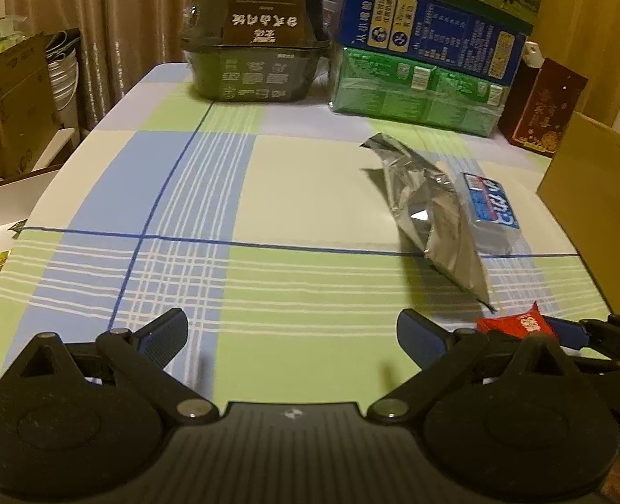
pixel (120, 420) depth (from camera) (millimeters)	49
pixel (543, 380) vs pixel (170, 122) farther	pixel (170, 122)
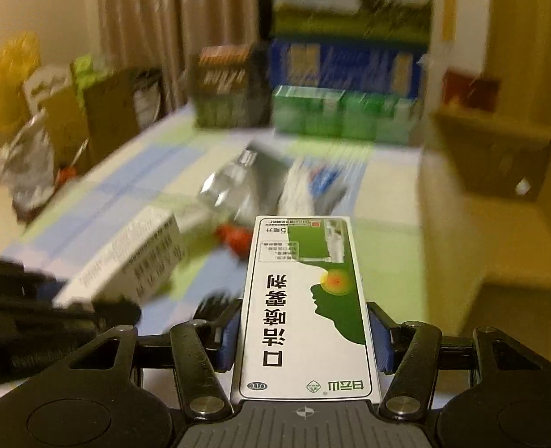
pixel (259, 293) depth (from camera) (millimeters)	115
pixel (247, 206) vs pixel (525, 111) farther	pixel (525, 111)
